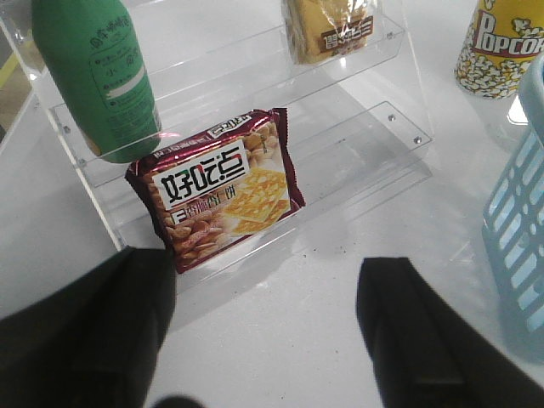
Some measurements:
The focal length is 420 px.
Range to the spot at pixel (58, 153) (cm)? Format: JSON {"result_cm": 50.1}
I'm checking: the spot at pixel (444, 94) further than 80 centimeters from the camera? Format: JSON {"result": false}
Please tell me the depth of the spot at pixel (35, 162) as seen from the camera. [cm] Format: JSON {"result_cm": 49.2}
